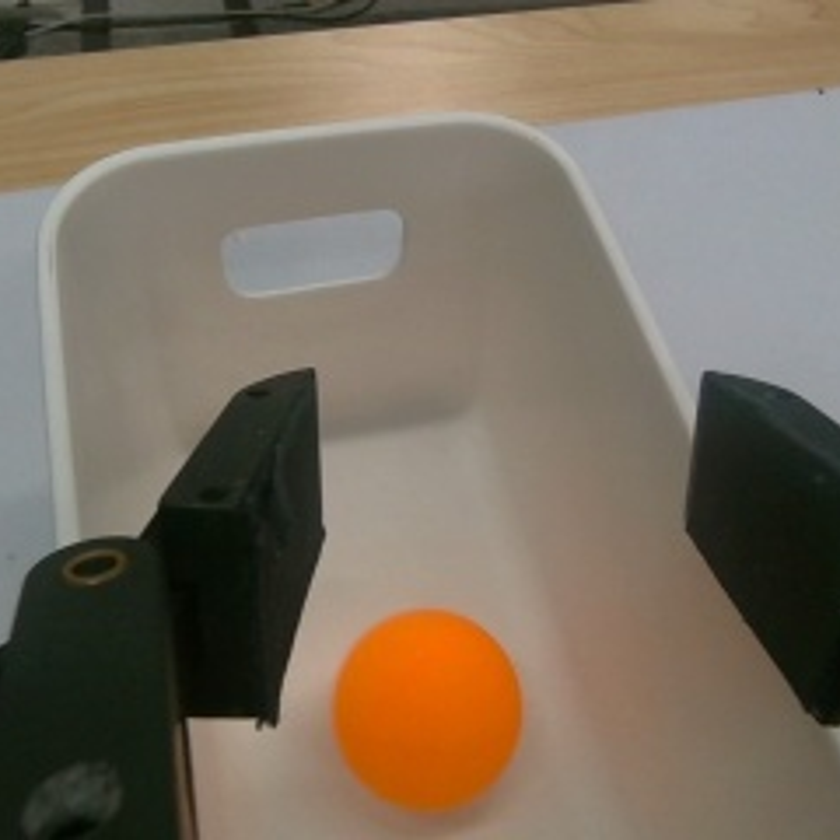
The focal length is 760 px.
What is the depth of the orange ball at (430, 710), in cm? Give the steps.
Actual span ≈ 4.2 cm
Opposite edges: (337, 710), (519, 710)
Span in the image = 519 - 337 = 182 px
Distance from the camera = focal length * actual span / span in the image = 760 * 4.2 / 182 = 17.5 cm
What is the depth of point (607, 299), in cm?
14.0
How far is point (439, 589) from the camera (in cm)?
20.5
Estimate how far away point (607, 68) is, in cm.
35.5
